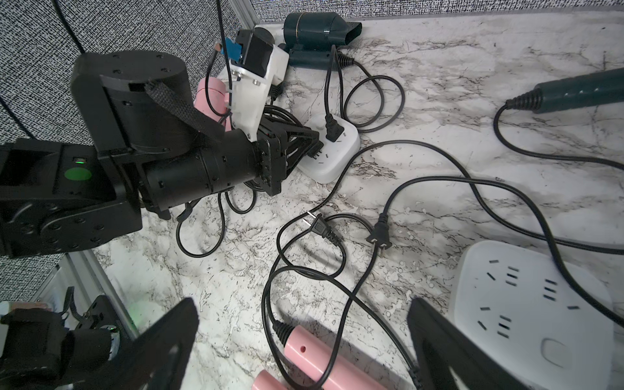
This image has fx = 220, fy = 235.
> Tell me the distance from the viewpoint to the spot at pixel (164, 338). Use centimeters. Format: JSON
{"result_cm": 7.4}
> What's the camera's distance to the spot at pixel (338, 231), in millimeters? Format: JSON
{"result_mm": 312}
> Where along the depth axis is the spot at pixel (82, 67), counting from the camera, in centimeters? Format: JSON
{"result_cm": 14.1}
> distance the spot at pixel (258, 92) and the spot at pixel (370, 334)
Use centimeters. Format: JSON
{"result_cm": 27.2}
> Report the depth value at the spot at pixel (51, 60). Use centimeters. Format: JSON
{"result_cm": 43.2}
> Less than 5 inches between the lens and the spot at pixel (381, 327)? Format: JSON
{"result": false}
